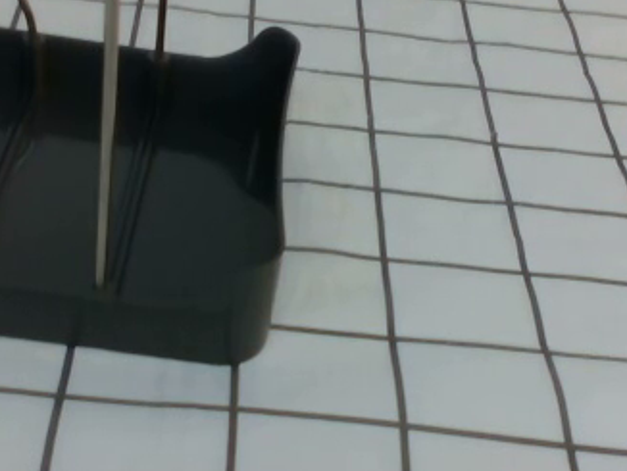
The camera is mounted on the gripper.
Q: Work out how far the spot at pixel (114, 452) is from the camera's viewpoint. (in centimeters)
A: around 31 centimeters
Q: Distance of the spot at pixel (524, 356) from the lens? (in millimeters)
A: around 364 millimeters
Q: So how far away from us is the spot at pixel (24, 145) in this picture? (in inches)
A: around 17 inches
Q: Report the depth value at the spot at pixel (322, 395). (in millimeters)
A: around 338 millimeters
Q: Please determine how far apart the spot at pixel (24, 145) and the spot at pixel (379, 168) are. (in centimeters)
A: around 13 centimeters
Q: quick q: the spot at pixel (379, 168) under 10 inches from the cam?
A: no
